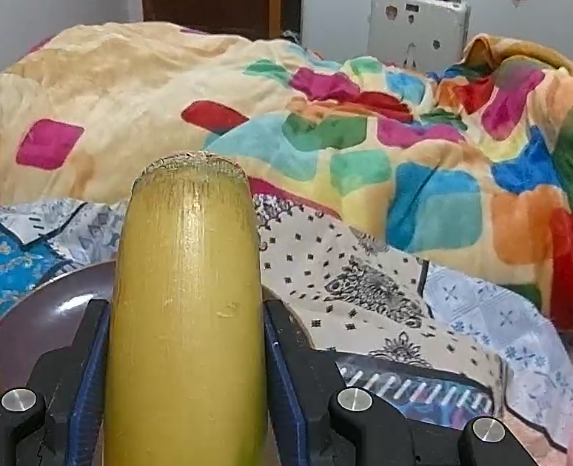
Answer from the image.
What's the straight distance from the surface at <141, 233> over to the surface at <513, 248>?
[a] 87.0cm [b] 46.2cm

[b] 46.2cm

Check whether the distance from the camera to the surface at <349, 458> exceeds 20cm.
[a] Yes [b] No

[b] No

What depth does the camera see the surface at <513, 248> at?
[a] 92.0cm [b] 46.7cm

[b] 46.7cm

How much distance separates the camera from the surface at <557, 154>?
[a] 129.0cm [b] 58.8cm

[b] 58.8cm

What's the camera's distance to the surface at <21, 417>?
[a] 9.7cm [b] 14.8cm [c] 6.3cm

[c] 6.3cm

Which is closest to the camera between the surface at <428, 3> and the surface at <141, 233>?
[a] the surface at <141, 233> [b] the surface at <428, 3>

[a] the surface at <141, 233>

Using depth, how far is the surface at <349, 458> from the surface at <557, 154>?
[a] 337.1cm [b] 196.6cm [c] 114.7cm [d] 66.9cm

[d] 66.9cm

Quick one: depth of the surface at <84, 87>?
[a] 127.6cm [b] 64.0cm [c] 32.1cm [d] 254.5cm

[b] 64.0cm

